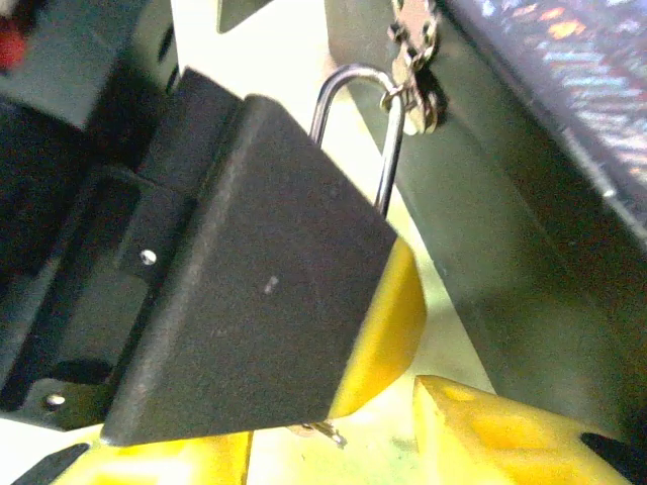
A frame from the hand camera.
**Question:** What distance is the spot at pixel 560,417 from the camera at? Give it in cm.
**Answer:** 6.9

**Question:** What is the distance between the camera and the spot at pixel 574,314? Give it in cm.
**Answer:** 7.4

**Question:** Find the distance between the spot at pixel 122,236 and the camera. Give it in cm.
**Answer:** 6.1

